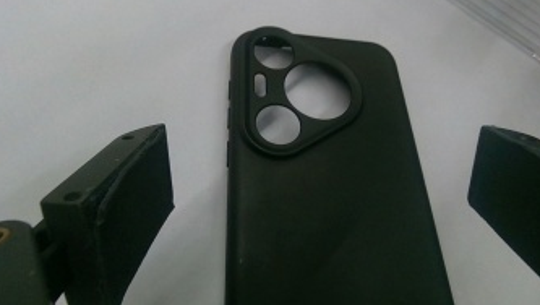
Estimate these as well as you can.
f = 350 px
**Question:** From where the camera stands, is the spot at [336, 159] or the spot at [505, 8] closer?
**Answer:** the spot at [336, 159]

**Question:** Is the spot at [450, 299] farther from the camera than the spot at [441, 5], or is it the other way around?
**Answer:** the spot at [441, 5]

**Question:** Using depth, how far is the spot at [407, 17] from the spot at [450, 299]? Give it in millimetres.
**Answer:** 146 millimetres

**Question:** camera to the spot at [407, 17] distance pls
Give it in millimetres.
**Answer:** 191 millimetres

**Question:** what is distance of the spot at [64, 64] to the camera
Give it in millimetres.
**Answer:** 146 millimetres

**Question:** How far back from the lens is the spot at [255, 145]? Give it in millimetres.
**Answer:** 129 millimetres

